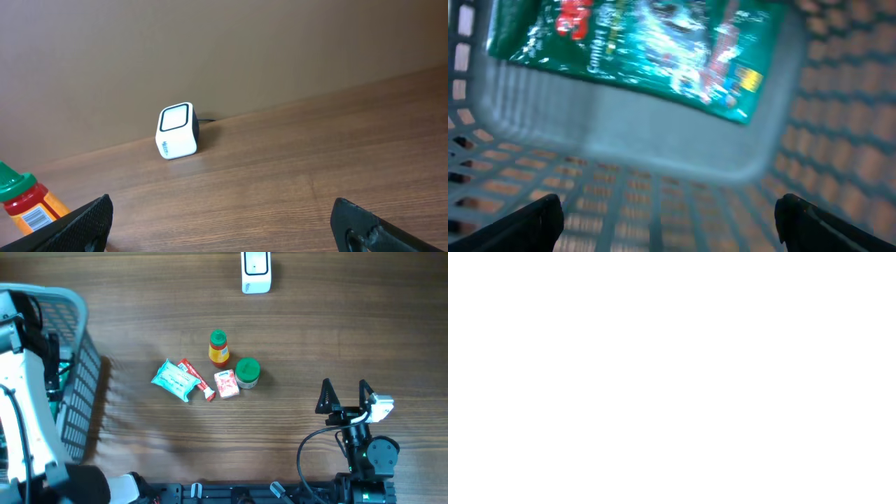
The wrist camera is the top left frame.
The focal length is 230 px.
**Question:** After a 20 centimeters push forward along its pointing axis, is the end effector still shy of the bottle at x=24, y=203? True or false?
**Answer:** False.

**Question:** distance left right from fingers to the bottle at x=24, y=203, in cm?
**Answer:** 24 centimeters to the left.

